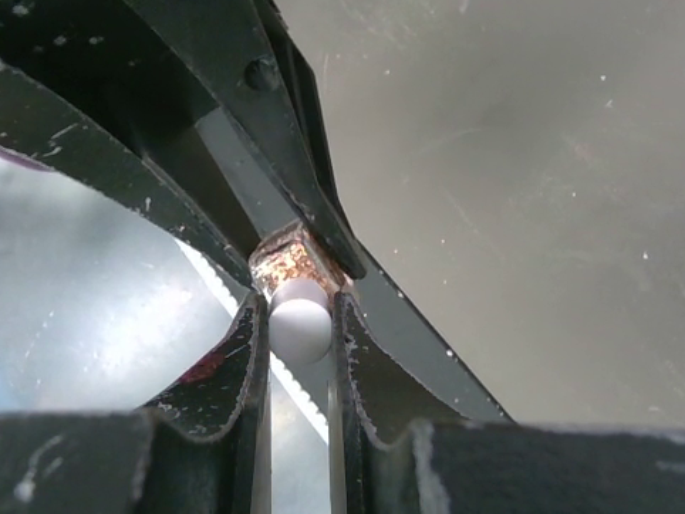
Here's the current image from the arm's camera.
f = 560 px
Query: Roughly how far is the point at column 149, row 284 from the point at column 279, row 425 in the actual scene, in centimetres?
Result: about 17.6 centimetres
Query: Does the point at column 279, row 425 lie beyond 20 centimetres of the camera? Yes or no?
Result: yes
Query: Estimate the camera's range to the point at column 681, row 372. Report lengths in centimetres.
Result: about 34.0 centimetres
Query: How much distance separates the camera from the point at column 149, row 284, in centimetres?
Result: about 51.2 centimetres
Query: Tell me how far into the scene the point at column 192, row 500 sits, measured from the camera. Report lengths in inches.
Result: about 2.0 inches
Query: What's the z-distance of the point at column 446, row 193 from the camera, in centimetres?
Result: about 39.0 centimetres
